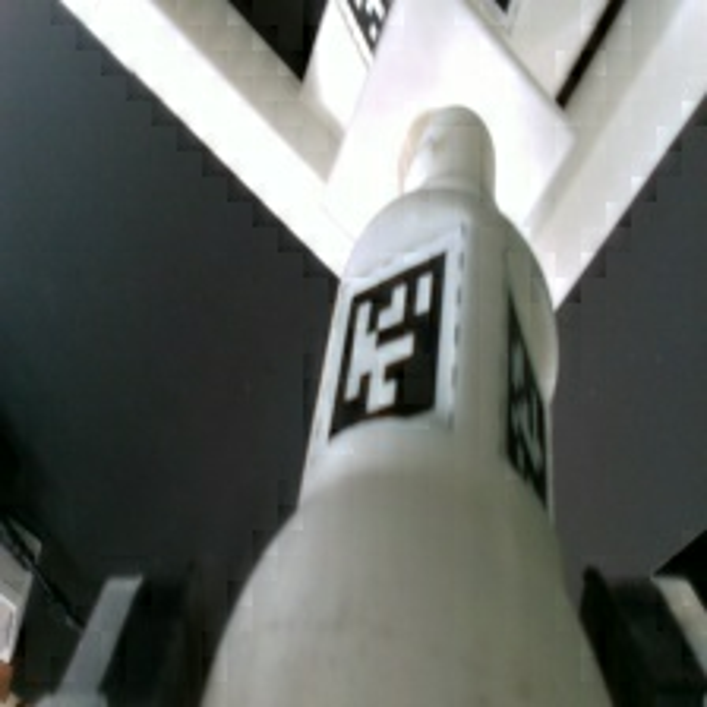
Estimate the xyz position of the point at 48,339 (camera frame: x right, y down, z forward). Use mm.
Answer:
(-180, -3, 291)

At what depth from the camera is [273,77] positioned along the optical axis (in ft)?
0.66

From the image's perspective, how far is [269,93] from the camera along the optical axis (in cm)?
19.9

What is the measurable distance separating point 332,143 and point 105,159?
0.12 meters

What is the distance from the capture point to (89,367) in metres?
0.29

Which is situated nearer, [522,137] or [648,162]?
[522,137]

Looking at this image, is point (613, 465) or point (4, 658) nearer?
point (613, 465)

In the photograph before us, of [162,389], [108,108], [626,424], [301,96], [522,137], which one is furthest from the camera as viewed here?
[162,389]

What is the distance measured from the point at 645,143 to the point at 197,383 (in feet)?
0.75

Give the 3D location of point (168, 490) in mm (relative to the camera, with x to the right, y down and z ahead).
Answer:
(-125, 53, 329)

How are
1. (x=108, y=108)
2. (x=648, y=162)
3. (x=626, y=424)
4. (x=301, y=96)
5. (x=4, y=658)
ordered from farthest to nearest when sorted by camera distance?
(x=4, y=658), (x=626, y=424), (x=108, y=108), (x=301, y=96), (x=648, y=162)

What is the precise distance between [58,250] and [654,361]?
0.30 metres

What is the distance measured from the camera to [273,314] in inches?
10.28

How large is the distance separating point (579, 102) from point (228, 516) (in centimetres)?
24.8

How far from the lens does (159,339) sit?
0.28 m

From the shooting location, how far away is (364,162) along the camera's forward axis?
16.0cm

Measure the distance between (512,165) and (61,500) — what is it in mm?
336

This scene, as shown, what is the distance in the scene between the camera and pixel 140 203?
246 millimetres

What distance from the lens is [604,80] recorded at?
0.581 ft

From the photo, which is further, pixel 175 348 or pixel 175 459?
pixel 175 459

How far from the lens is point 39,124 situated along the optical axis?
238 mm

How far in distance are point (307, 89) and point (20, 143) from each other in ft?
0.49

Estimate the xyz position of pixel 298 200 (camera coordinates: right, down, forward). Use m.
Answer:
(-0.024, -0.033, 0.199)
